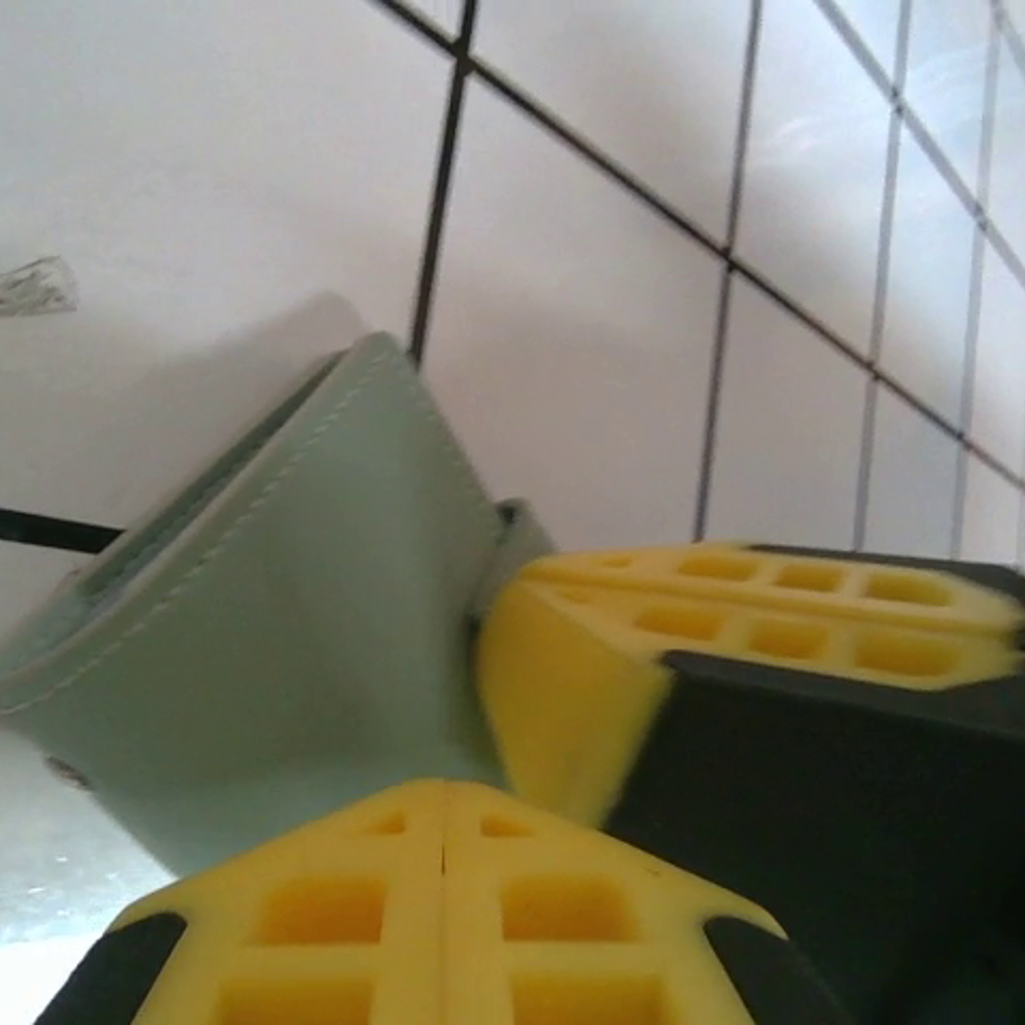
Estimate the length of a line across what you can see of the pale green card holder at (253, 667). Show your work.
Physical size ≈ 7.2 cm
Opposite edges: (119, 820), (492, 504)
Size in pixels = sqrt((492 - 119)^2 + (820 - 504)^2) = 489 px
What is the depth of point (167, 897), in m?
0.068
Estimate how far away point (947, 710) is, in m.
0.078
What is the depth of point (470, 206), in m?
0.158
